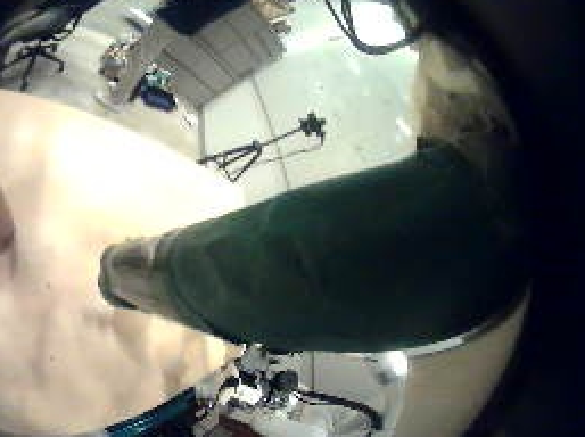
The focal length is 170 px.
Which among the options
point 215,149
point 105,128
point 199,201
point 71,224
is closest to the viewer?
point 71,224

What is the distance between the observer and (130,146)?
269mm

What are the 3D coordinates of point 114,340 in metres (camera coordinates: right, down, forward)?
(-0.266, 0.206, 0.128)

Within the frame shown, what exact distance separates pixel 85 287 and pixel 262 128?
163.3 centimetres

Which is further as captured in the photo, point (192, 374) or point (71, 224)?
point (192, 374)

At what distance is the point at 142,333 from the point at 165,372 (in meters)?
0.108

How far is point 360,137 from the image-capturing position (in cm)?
111.2

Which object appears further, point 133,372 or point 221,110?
point 221,110

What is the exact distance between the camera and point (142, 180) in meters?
0.288

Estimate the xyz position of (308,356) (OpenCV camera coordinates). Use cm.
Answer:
(15.9, 76.8, 83.6)

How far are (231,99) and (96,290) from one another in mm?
2149

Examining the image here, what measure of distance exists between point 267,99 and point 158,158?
150.1 centimetres

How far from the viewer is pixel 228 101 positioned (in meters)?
1.655

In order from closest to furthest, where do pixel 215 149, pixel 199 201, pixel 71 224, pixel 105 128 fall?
pixel 71 224 → pixel 105 128 → pixel 199 201 → pixel 215 149

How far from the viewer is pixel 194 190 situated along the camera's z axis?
47.6 cm

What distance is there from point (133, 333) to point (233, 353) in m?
0.353

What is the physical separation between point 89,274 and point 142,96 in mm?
1829

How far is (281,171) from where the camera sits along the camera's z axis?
1239 mm

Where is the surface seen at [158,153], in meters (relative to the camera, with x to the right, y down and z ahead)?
(-0.349, -0.196, 0.356)

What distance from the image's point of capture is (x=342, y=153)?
1134 mm

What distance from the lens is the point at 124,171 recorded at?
0.244 m

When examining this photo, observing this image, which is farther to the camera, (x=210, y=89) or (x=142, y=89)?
(x=210, y=89)

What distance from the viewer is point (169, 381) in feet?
0.631
